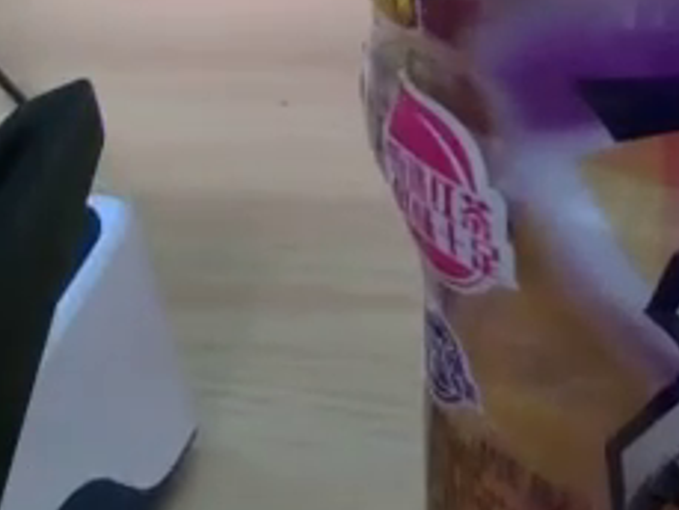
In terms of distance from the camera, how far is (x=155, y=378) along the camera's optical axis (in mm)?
212

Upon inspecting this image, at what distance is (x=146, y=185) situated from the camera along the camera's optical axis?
0.340m

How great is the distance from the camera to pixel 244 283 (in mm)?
290

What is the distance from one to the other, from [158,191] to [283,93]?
0.074 metres

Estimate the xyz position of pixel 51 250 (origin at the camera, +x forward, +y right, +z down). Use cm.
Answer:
(10.7, -3.1, -0.1)

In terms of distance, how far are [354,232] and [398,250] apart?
17mm

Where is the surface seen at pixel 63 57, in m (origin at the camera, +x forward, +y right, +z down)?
(0.428, -0.121, -0.087)

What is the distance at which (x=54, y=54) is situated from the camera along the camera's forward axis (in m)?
0.431

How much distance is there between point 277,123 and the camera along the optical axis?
36.4 cm

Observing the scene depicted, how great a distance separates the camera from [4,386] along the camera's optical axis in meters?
0.096

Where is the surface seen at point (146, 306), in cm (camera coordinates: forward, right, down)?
(20.2, -3.9, 1.0)

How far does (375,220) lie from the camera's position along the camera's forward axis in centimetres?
30.9

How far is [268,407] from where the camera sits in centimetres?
25.1

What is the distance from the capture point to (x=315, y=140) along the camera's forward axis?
0.351m
